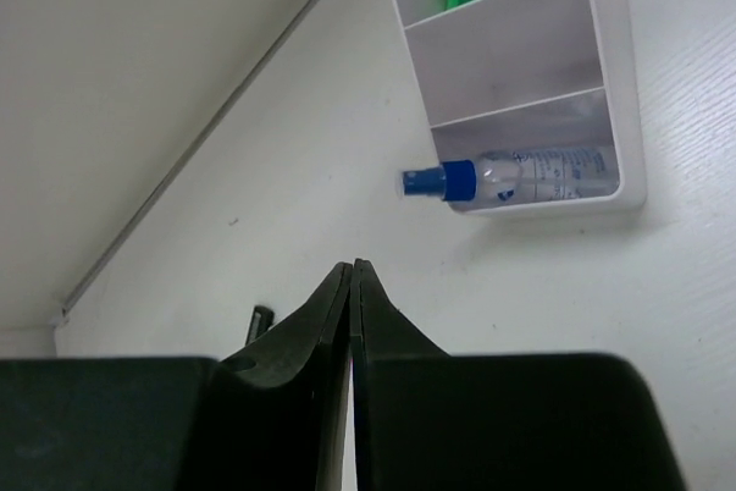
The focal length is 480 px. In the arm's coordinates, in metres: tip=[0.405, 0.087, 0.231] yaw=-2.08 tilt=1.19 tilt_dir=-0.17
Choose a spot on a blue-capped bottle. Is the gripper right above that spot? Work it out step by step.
Blue-capped bottle: pixel (535, 175)
Going straight down, the gripper lands at: (571, 284)
Error right in the image: about 0.008 m, after correcting for the viewing angle (in raw pixels, the point is left of the landing spot)
Error up in the image: about 0.056 m
Image right, in the arm's axes = (cos(yaw), sin(yaw)) = (cos(-2.08), sin(-2.08)) = (-0.487, -0.873)
Image up, in the arm's axes = (-sin(yaw), cos(yaw)) = (0.873, -0.487)
Move = error right * image right + error up * image up = 0.008 * (-0.487, -0.873) + 0.056 * (0.873, -0.487) = (0.045, -0.034) m
Goal = tip + move = (0.405, 0.087) + (0.045, -0.034) = (0.450, 0.053) m
Length of the move = sqrt(0.045^2 + (-0.034)^2) = 0.056 m
Lined up (within 0.02 m)? 0.056 >= 0.02, so no
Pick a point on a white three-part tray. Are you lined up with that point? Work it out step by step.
White three-part tray: pixel (615, 72)
Going straight down, the gripper lands at: (571, 284)
Error right in the image: about 0.055 m
Error up in the image: about 0.097 m
Image right, in the arm's axes = (cos(yaw), sin(yaw)) = (cos(-2.08), sin(-2.08)) = (-0.487, -0.873)
Image up, in the arm's axes = (-sin(yaw), cos(yaw)) = (0.873, -0.487)
Move = error right * image right + error up * image up = 0.055 * (-0.487, -0.873) + 0.097 * (0.873, -0.487) = (0.058, -0.095) m
Goal = tip + move = (0.405, 0.087) + (0.058, -0.095) = (0.463, -0.008) m
Length of the move = sqrt(0.058^2 + (-0.095)^2) = 0.111 m
Lined up (within 0.02 m)? 0.111 >= 0.02, so no
